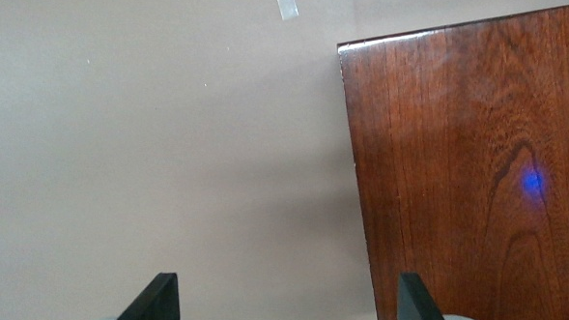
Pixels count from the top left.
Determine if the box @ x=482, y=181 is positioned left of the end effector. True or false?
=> False
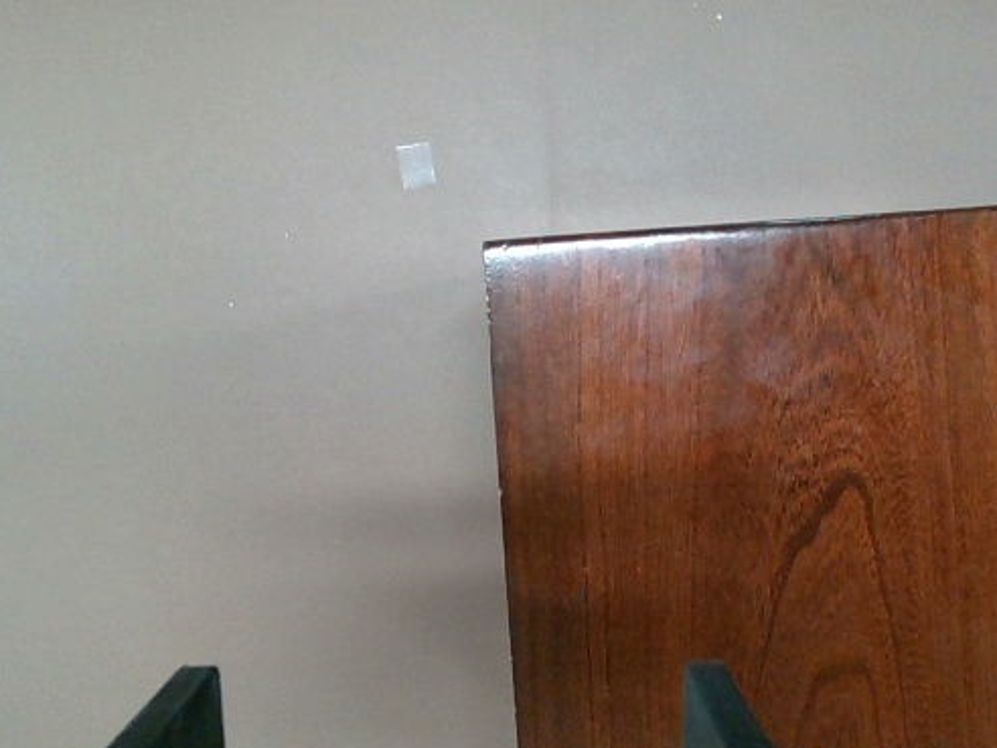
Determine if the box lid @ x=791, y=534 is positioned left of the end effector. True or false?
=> False
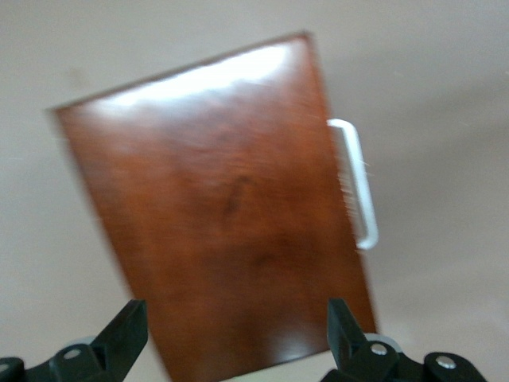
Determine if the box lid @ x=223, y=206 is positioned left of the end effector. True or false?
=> True
